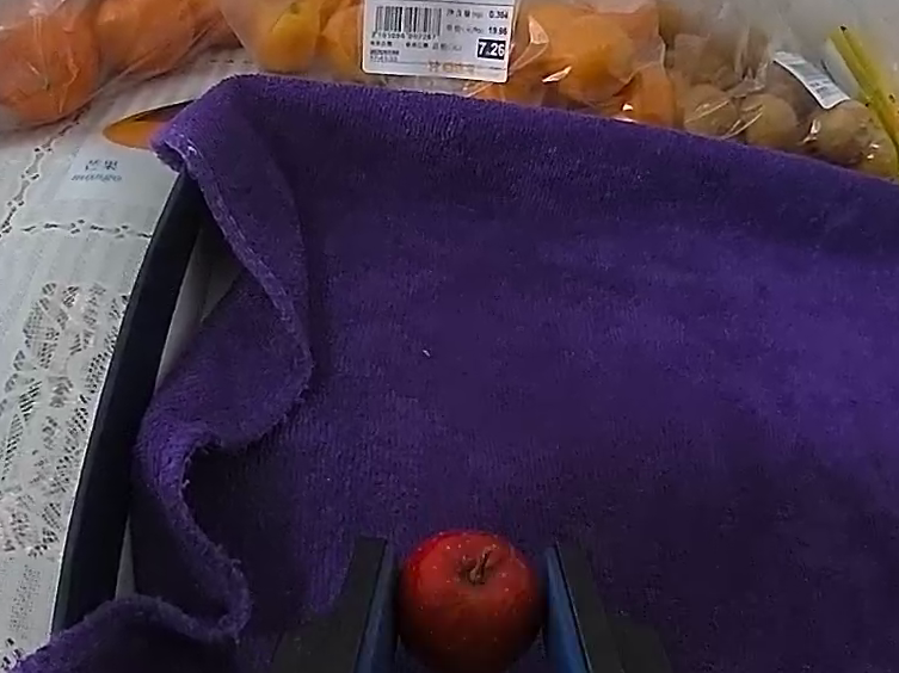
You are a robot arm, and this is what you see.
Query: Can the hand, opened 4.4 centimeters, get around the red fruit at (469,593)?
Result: Yes.
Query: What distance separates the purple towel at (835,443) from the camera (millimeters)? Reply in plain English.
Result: The depth of the purple towel at (835,443) is 181 millimeters.
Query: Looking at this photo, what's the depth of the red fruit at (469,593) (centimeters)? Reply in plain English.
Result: Along the camera's viewing axis, the red fruit at (469,593) is 10.8 centimeters out.
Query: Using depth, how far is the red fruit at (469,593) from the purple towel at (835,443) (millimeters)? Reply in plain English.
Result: The real-world distance between the red fruit at (469,593) and the purple towel at (835,443) is approximately 124 millimeters.
